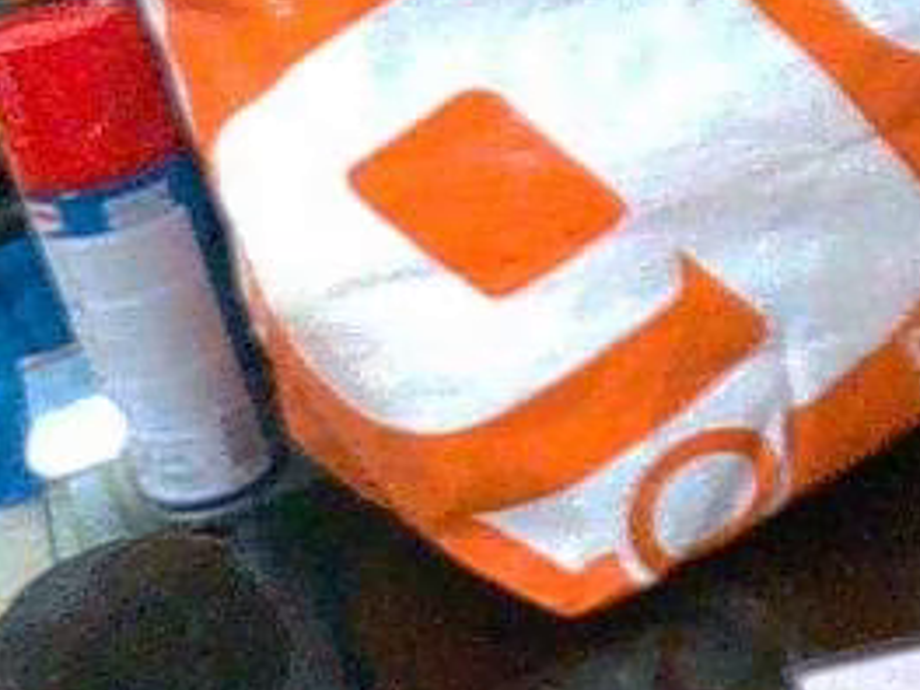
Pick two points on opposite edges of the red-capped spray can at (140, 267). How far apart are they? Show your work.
True size ≈ 17.9 cm
Edges: (44, 10), (227, 495)
Size in the image = √((227 − 44)² + (495 − 10)²) = 518 px
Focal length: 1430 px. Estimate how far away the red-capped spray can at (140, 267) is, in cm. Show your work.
Depth = focal length × true size / size in the image = 1430 × 17.9 / 518 = 49.4 cm
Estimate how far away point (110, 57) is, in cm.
44.9
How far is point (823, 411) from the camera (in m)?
0.454
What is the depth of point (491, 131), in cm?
37.7
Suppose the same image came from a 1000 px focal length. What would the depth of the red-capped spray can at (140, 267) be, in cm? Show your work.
Depth = focal length × true size / size in the image = 1000 × 17.9 / 518 = 34.6 cm
